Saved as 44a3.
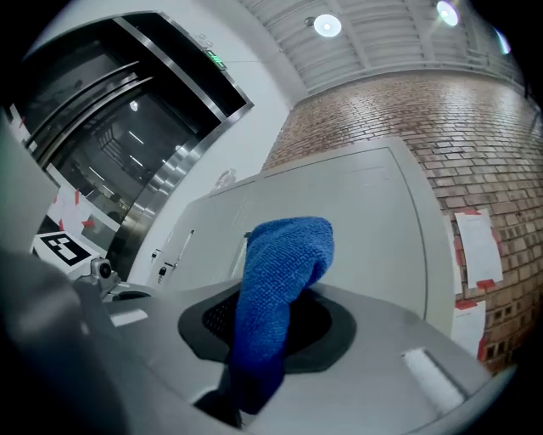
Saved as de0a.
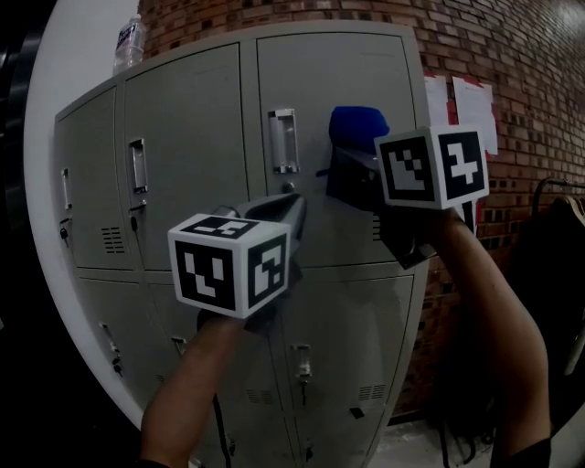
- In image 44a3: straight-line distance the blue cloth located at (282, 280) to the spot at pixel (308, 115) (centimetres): 219.1
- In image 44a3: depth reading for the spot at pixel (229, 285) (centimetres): 17.9
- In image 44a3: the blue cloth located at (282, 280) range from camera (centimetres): 6.1
